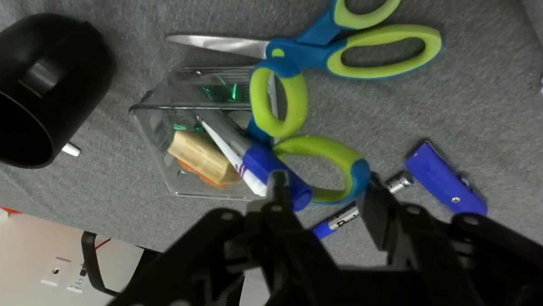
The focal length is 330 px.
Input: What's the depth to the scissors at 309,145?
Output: Approx. 18.4 cm.
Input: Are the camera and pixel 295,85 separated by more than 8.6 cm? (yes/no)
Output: Yes.
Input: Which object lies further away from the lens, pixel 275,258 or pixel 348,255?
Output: Pixel 348,255.
